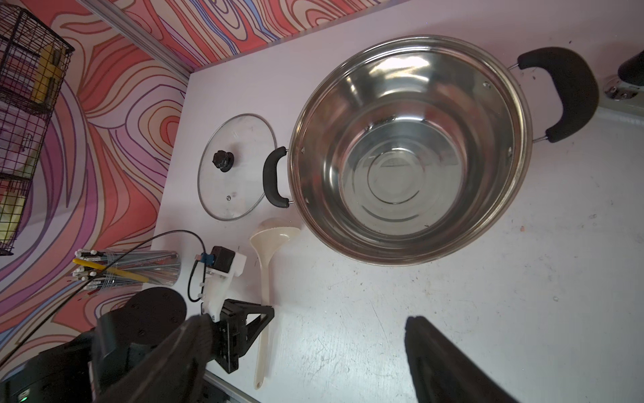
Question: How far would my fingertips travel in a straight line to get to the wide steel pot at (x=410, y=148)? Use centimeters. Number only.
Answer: 34.0

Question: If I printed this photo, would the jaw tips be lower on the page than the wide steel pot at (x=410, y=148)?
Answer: yes

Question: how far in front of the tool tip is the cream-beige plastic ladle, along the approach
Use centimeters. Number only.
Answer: 31.0

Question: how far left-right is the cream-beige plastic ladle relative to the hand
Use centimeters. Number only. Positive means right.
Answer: -7.7

